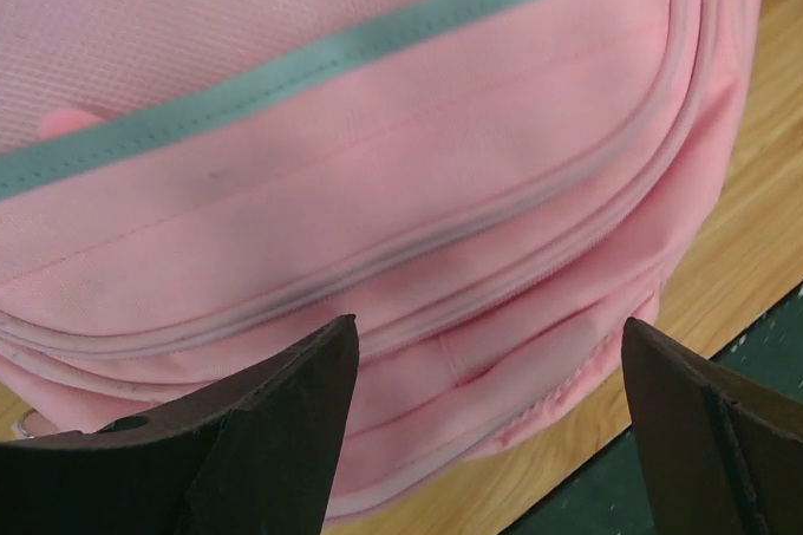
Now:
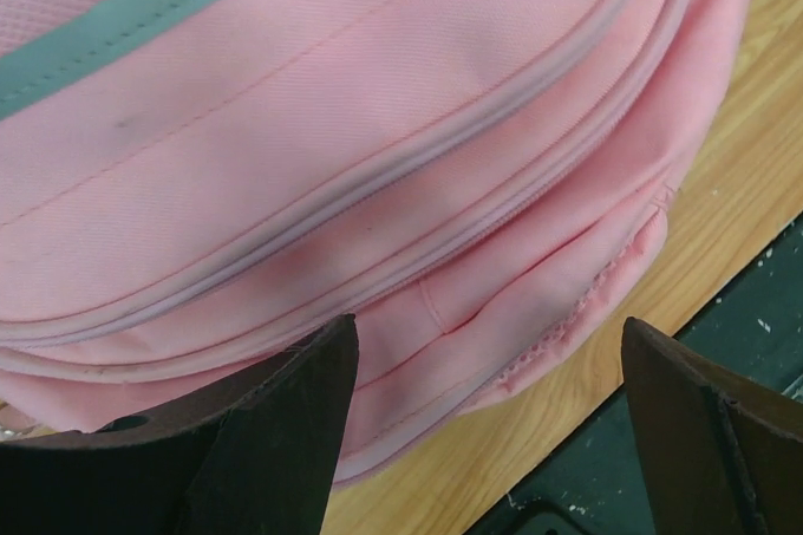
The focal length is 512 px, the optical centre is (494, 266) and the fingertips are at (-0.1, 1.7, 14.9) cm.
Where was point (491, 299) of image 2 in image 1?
[501, 359]
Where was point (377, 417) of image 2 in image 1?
[389, 457]
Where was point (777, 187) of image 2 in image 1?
[752, 281]
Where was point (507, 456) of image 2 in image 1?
[486, 510]
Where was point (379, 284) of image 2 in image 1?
[402, 335]
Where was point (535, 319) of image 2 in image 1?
[538, 380]
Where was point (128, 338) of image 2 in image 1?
[168, 361]
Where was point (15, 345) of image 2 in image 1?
[66, 356]
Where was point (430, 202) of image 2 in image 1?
[455, 271]
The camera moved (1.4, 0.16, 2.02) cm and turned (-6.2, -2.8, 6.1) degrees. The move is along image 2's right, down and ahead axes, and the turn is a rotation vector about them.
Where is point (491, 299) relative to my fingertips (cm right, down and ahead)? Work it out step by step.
Match in image 1: (501, 359)
Lens distortion: small
Corrected for the turn = (501, 359) rotated by (6.2, 2.8, -6.1) degrees = (533, 300)
Parallax in x = 533 − 491 = 42 px
Pixels from centre = 533 − 494 = 39 px
Depth = (focal length × move right − pixels from centre × move ahead) ÷ parallax = (512 × 1.4 − 39 × 2.02) ÷ 42 = (716.8 − 78.78) ÷ 42 = 638.02 ÷ 42 = 15.2 cm
Right of the camera = (x − centre x) × depth ÷ focal length = (491 − 494) × 15.2 ÷ 512 = -0.1 cm
Down from the camera = (y − centre y) × depth ÷ focal length = (299 − 266) × 15.2 ÷ 512 = 1.0 cm
Offset = (right, down, depth) − fingertips = (-0.1, 1.0, 15.2) − (-0.1, 1.7, 14.9) = (0.0, -0.7, 0.3) cm
Between the fingers? maybe
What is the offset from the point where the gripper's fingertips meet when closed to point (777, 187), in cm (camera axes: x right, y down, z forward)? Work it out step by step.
Match in image 1: (752, 281)
Lens distortion: small
Corrected for the turn = (752, 281) rotated by (6.2, 2.8, -6.1) degrees = (783, 195)
Parallax in y = 195 − 187 = 8 px, too small to triangulate
Depth by eye ≈ 23.3 cm
Right of the camera = (x − centre x) × depth ÷ focal length = (777 − 494) × 23.3 ÷ 512 = 12.9 cm
Down from the camera = (y − centre y) × depth ÷ focal length = (187 − 266) × 23.3 ÷ 512 = -3.6 cm
Offset = (right, down, depth) − fingertips = (12.9, -3.6, 23.3) − (-0.1, 1.7, 14.9) = (13.0, -5.3, 8.4) cm
Between the fingers? no
